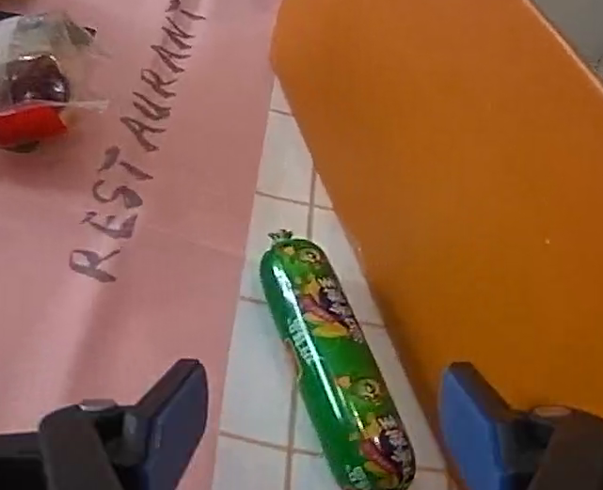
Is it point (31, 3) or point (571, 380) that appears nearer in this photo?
point (571, 380)

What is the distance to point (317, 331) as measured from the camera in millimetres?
199

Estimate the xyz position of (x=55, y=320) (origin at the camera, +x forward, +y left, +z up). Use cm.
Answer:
(19.9, 7.3, -2.3)

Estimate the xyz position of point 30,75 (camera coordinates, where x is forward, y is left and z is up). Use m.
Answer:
(0.217, 0.090, 0.055)

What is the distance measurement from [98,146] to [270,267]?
83 millimetres

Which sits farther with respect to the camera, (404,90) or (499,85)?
(404,90)

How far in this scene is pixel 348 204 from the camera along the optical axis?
247 mm

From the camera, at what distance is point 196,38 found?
304mm

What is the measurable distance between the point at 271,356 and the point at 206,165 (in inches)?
3.20

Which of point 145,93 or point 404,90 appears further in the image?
point 145,93

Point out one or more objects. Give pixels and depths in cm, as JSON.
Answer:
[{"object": "green sausage", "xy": [340, 376], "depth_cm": 19.1}]

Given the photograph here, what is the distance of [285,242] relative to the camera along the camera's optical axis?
222 millimetres

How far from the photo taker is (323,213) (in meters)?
0.26

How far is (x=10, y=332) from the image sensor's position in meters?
0.19

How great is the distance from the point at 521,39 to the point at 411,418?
0.12 m

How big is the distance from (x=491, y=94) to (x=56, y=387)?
0.14 metres

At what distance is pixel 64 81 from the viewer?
227 mm

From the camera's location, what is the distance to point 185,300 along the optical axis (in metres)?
0.22
